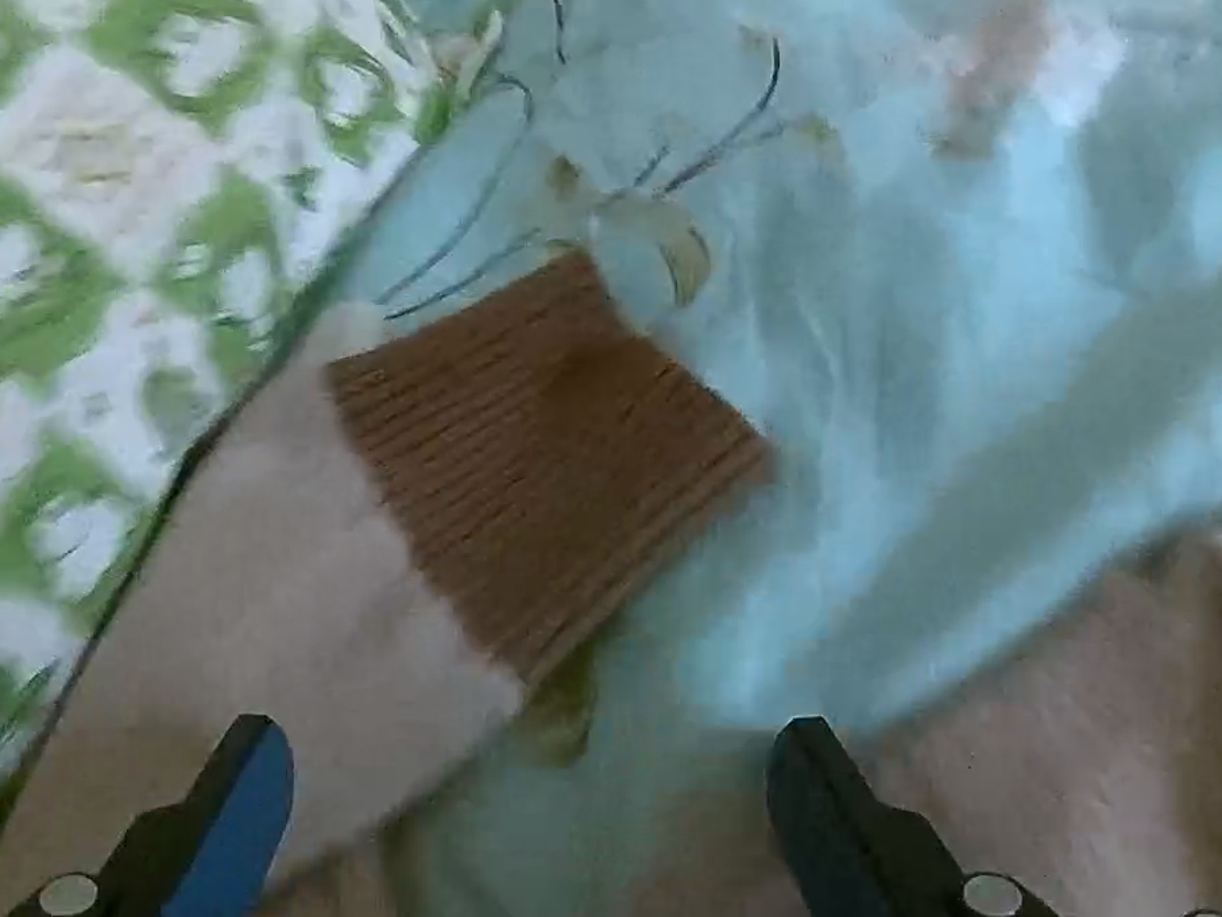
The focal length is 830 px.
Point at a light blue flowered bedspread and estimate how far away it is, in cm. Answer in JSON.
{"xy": [1075, 233], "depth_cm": 14.7}
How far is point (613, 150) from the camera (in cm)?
20.2
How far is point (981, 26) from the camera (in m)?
0.18
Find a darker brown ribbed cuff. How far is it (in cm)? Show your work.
Position in the image: (544, 452)
Edge pixels: (411, 546), (637, 335)
Size in pixels = sqrt((637 - 411)^2 + (546 - 335)^2) = 309 px
Physical size ≈ 6.2 cm
Distance from the camera = focal length * physical size / size in pixels = 830 * 6.2 / 309 = 16.7 cm
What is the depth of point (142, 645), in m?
0.16
